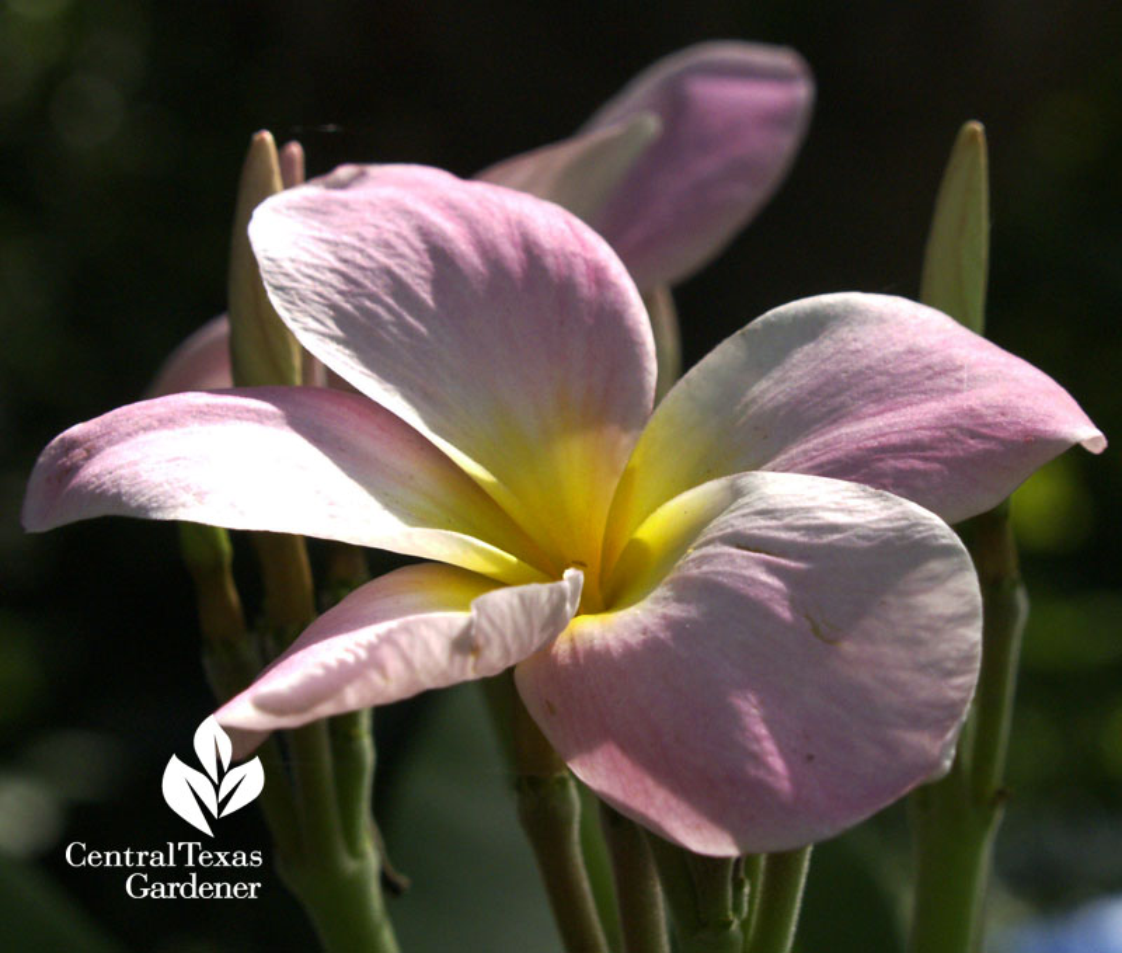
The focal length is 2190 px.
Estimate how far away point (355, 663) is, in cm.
15.0
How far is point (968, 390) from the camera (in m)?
0.172
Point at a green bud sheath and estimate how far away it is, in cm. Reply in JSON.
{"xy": [247, 288], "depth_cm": 19.7}
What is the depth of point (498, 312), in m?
0.185
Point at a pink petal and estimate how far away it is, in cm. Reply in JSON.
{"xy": [276, 476], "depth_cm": 16.6}
